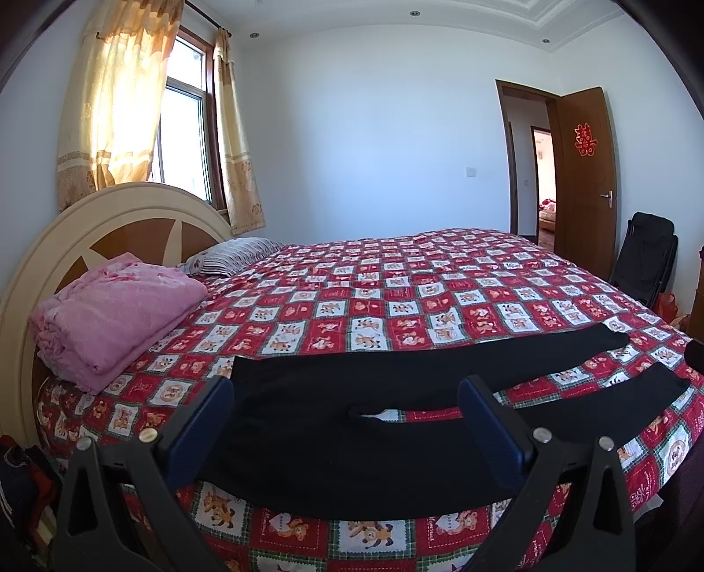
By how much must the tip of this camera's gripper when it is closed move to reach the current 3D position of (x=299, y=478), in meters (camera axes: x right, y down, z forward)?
(-0.053, 0.182, 0.141)

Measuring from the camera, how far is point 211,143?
1631 mm

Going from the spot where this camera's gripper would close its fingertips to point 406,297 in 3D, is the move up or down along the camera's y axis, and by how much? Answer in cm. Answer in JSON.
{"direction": "up", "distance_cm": 4.1}

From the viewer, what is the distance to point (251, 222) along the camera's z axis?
1890 mm

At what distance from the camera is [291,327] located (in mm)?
671

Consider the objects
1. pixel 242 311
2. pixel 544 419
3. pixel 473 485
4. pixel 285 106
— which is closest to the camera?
pixel 473 485

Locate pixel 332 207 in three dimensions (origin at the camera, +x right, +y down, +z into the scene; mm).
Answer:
(-108, -873, 2443)

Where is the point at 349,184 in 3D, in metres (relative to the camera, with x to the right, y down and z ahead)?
(0.053, -1.071, 2.344)

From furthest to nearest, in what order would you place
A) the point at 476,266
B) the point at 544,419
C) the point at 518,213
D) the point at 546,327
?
the point at 518,213 → the point at 476,266 → the point at 546,327 → the point at 544,419

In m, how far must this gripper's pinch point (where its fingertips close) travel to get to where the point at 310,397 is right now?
0.29

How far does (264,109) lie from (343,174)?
1.07 meters

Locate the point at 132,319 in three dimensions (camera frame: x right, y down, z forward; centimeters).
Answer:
(-54.2, 5.1, 53.2)

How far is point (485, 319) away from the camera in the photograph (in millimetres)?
580

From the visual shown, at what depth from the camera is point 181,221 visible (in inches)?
49.27

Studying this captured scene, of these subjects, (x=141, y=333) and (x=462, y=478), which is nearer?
(x=462, y=478)

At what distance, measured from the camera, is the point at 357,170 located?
2284 mm

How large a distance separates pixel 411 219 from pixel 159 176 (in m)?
2.12

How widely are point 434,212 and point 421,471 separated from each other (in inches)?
97.23

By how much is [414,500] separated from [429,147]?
2.61 m

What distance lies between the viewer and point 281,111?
2.07 meters

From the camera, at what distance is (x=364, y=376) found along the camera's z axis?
0.45 meters

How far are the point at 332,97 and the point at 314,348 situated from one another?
245.9 cm

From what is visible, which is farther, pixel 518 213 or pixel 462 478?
pixel 518 213

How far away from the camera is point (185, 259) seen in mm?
1309

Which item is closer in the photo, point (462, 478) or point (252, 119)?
point (462, 478)

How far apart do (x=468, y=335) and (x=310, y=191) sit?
7.328 ft

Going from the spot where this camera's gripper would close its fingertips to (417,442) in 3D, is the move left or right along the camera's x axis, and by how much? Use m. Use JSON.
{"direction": "right", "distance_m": 0.095}
